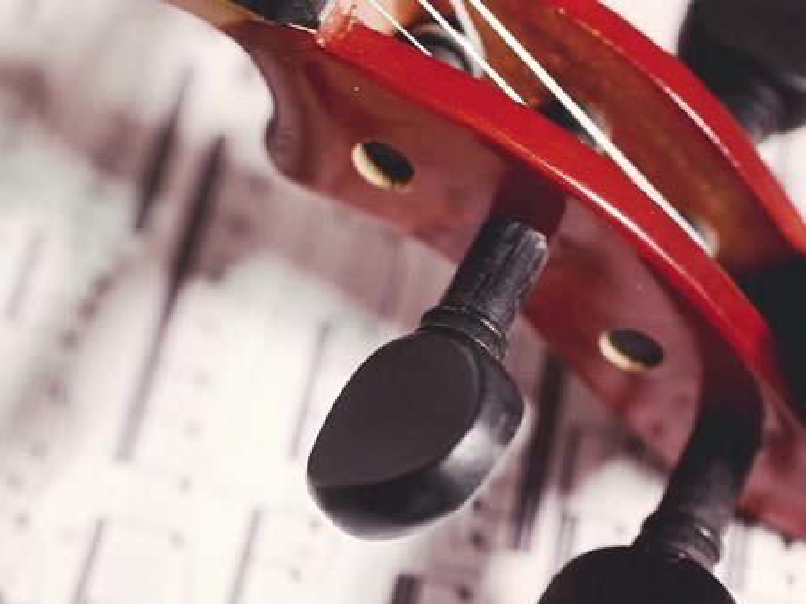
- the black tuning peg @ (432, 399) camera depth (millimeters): 228
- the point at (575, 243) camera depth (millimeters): 256
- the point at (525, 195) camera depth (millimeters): 252
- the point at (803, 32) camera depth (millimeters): 277
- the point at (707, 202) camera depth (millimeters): 269
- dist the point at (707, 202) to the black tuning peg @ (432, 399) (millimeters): 58
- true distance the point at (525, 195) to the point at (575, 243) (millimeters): 9
